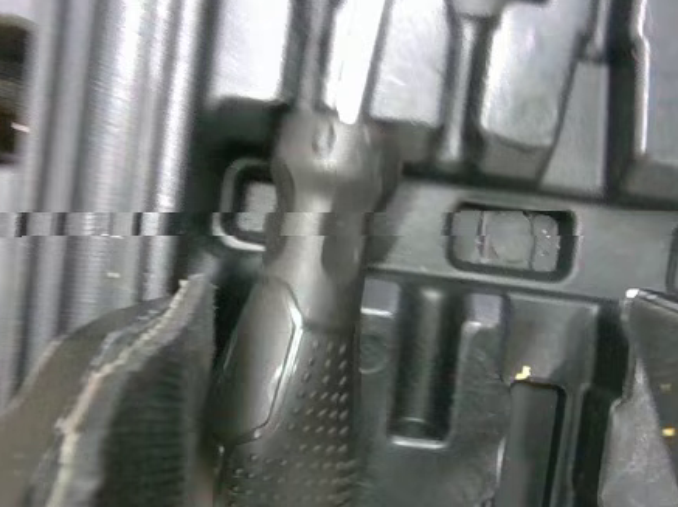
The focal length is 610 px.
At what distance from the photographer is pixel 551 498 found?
113 millimetres

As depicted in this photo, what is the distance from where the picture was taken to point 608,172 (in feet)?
0.360

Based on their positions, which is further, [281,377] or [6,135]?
[6,135]

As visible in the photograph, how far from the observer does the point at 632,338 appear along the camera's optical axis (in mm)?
107

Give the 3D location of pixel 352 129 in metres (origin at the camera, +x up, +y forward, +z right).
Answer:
(0.020, 0.101, 0.002)

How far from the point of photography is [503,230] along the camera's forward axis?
116mm

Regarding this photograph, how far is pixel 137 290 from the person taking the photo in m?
0.101

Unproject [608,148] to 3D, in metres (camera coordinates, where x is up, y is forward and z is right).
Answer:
(0.020, 0.109, 0.050)

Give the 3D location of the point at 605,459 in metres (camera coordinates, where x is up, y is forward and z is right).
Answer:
(-0.039, 0.109, 0.050)

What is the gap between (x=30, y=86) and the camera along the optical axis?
10.2 cm

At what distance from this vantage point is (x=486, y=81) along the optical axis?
0.343 feet

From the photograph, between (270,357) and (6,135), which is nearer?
(270,357)

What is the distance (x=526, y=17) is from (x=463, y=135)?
23 mm

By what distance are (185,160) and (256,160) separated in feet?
0.043

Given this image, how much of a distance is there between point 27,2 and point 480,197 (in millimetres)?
83

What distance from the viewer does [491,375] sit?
0.111m

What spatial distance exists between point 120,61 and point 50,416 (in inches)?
2.41

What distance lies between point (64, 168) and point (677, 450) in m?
0.104

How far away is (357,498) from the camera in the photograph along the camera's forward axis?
0.109 metres

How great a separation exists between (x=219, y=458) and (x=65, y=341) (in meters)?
0.030
